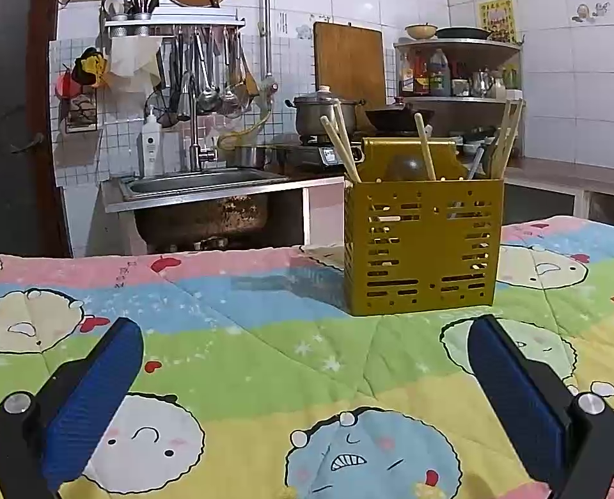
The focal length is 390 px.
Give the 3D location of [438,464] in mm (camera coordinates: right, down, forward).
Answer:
(74, 124, 193)

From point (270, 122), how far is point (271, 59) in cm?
29.7

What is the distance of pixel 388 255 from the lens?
0.37m

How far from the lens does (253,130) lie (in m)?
1.68

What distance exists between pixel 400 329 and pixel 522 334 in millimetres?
113

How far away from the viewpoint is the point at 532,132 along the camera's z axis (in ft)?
6.33

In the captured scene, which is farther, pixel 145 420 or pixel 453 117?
pixel 453 117

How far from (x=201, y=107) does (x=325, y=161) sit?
565mm

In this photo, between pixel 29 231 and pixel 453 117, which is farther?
pixel 453 117

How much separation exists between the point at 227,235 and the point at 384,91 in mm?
1306

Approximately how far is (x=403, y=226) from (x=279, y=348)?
15.7cm

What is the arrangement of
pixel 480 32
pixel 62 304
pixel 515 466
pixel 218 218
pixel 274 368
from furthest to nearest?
pixel 480 32 → pixel 218 218 → pixel 62 304 → pixel 274 368 → pixel 515 466

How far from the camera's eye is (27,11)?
1.09 metres

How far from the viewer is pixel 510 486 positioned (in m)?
0.17

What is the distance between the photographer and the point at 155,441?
0.704ft

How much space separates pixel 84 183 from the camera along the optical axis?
1419 mm

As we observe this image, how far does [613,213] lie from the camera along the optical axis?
129.3 centimetres

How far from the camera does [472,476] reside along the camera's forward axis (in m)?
0.18

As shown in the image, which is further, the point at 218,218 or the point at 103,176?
the point at 103,176

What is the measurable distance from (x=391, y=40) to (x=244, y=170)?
123.8 centimetres

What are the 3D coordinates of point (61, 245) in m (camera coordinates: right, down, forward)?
(-1.032, 0.005, 1.435)

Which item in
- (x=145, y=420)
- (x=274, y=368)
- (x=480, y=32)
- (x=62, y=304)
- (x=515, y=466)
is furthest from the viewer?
(x=480, y=32)

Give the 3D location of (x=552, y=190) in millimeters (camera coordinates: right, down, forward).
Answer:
(993, -214, 1367)
